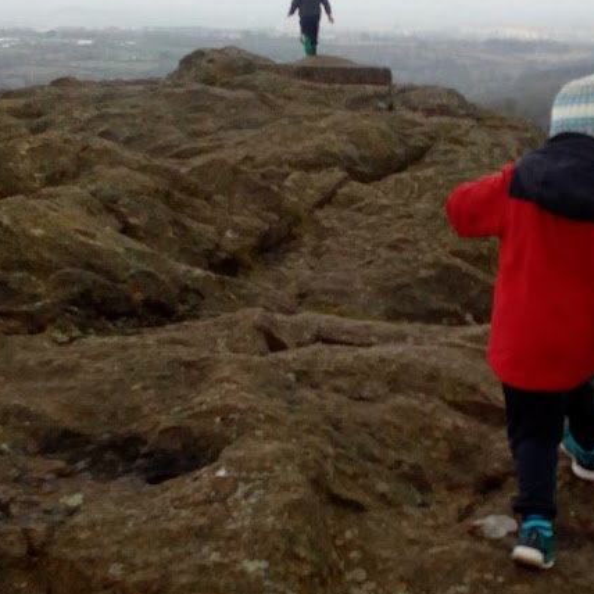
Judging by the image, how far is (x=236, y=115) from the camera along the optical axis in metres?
13.3

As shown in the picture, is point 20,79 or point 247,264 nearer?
point 247,264

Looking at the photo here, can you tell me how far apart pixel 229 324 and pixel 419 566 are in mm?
2858

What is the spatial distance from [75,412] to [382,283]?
3.81m

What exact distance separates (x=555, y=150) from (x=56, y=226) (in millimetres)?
4264

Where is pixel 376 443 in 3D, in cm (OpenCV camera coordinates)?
(50, 91, 611)

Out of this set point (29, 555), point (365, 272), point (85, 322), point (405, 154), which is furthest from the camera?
point (405, 154)

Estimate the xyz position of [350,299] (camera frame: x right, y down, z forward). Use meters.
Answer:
(0.49, 0.02, 8.99)

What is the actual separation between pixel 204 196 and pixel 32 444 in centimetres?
474

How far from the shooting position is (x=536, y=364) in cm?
538

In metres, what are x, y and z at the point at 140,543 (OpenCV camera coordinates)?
(-0.73, 1.16, 4.78)

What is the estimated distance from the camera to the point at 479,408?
22.1ft

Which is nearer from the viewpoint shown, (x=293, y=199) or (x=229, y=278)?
(x=229, y=278)

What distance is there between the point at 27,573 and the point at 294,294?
458cm

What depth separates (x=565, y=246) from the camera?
210 inches

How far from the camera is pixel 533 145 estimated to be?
1338 cm

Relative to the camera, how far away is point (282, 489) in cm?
505

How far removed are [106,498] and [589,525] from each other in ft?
8.92

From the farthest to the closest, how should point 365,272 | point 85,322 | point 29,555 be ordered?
point 365,272, point 85,322, point 29,555

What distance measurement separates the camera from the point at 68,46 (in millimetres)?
73698

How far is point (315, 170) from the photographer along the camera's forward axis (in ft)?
37.6

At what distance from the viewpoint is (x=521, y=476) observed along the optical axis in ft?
17.9

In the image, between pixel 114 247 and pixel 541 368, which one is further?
pixel 114 247
